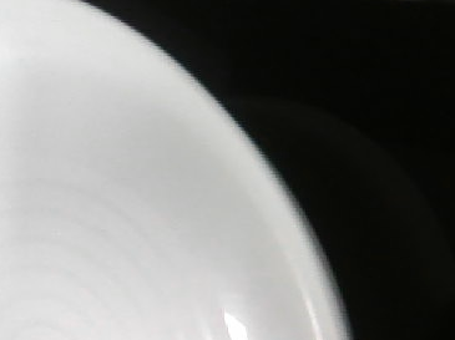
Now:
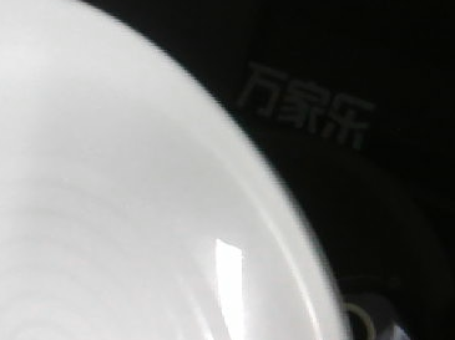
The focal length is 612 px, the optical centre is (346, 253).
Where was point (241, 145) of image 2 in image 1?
moved
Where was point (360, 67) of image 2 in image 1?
out of view
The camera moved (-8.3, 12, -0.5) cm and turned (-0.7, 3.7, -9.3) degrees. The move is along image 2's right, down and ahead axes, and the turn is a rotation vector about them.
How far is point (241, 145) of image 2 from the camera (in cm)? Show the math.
In image 1: it moved, so can't triangulate
Estimated depth ≈ 12.2 cm
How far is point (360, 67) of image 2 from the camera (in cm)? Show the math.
In image 1: out of view, so can't triangulate
Estimated depth ≈ 19.2 cm
